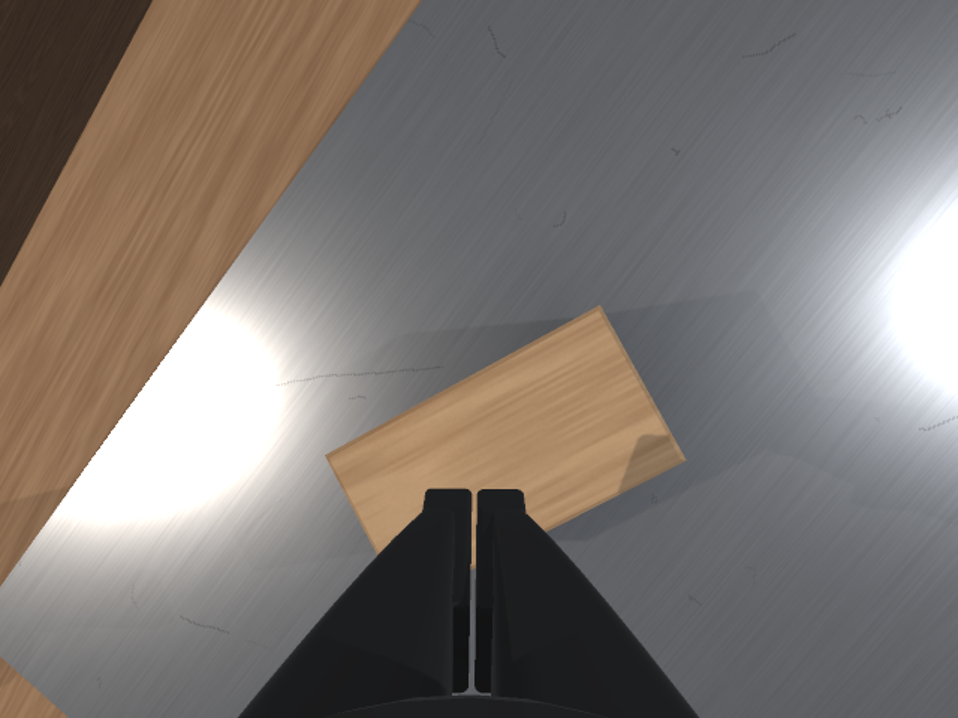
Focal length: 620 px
gripper-frame in-plane fingertip move to the surface at 249,87:
3.2 inches to the left / 3.5 inches up
the block near 517,434 left or right of hand:
right
closest to claw, the surface at 195,489 or the surface at 898,18:
the surface at 195,489
the block near 517,434 along-axis offset from the fingertips:
1.6 inches
the surface at 249,87 observed depth:
8.8 inches
